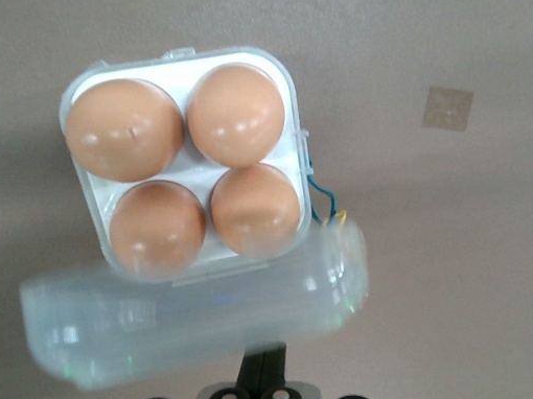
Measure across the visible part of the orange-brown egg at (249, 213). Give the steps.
True size: about 4.1 cm
Endpoints: (213, 221), (299, 202)
Apparent size = sqrt((299 - 213)^2 + (221 - 202)^2) = 88 px
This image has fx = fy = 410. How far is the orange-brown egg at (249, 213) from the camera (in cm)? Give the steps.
Depth = focal length * true size / apparent size = 410 * 4.1 / 88 = 19.1 cm
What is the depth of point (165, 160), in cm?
17.2
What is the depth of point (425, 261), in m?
0.27
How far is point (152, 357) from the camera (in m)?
0.18
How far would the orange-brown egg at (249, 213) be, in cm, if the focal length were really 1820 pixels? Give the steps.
Depth = focal length * true size / apparent size = 1820 * 4.1 / 88 = 84.8 cm
